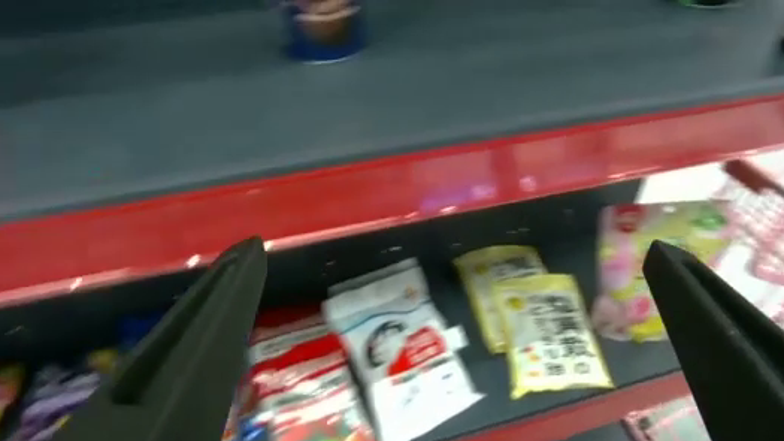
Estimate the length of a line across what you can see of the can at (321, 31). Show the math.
Real size ~ 5.7 cm
Endpoints: (288, 31), (363, 31)
Apparent size = 363 - 288 = 75 px
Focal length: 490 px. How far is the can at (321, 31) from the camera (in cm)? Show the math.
Distance = focal length * real size / apparent size = 490 * 5.7 / 75 = 37.2 cm
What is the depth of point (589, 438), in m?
1.010
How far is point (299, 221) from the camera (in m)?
0.286
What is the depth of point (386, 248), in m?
0.740
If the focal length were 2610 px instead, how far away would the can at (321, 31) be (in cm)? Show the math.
Distance = focal length * real size / apparent size = 2610 * 5.7 / 75 = 198.4 cm
